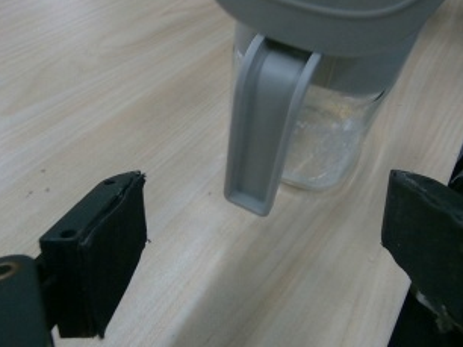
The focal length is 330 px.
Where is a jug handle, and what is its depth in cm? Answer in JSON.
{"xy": [277, 65], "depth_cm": 10.8}
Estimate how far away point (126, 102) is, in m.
0.220
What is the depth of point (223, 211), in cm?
17.2
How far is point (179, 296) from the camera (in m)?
0.144
